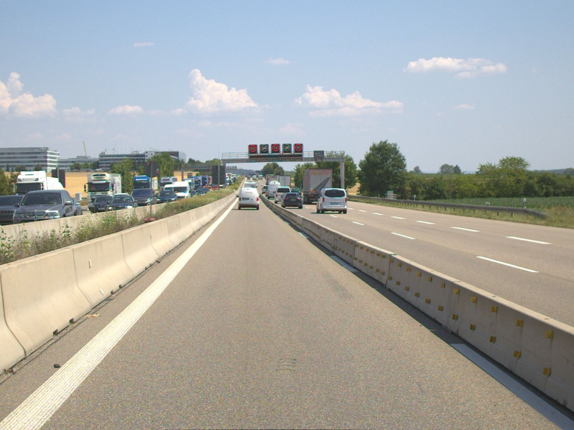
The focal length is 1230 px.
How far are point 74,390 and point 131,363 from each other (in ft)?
4.80

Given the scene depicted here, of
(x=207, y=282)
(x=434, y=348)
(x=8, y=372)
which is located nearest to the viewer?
(x=8, y=372)

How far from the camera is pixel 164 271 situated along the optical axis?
23668 mm

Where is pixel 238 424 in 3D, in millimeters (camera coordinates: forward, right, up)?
(8150, -322, -1380)

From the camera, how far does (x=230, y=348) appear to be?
1208cm

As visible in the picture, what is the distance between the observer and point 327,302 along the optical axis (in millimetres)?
17160

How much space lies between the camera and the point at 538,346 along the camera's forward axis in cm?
1001

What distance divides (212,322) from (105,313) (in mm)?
1722

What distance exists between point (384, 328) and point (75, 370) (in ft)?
15.1

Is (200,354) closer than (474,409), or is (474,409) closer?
(474,409)

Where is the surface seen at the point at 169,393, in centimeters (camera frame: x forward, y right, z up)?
(929, -89, -135)

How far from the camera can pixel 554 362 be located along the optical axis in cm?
945

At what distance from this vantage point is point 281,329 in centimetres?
1378

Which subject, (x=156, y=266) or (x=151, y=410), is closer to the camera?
(x=151, y=410)

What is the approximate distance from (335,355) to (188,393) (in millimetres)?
2589

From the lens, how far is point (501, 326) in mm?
11533

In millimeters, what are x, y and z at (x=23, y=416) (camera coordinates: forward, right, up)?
(8314, -1788, -1359)

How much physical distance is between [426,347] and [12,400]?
15.7 ft

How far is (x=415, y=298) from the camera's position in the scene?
1734cm

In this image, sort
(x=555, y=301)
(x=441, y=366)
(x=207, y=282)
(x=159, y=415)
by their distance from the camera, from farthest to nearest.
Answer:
(x=207, y=282)
(x=555, y=301)
(x=441, y=366)
(x=159, y=415)

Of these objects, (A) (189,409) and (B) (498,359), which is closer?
(A) (189,409)

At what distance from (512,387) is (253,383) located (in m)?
2.06

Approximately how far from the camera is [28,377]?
10.1 metres
